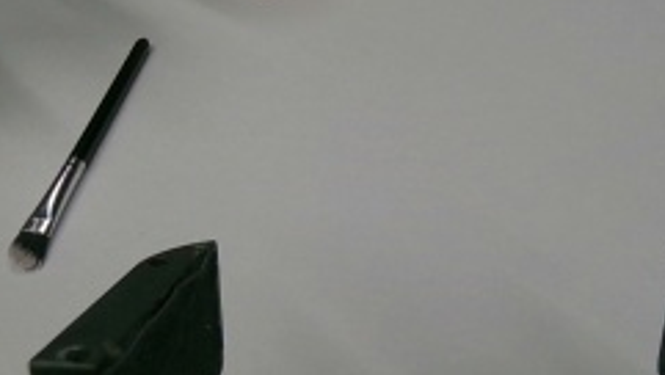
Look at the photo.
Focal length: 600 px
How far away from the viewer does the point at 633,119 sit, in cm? 24.5 cm, roughly.
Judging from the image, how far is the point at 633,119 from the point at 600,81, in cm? Approximately 3.0 cm.
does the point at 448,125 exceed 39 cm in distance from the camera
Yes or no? No.
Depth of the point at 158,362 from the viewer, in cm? The depth is 7.4 cm.
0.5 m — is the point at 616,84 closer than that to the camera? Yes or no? Yes.
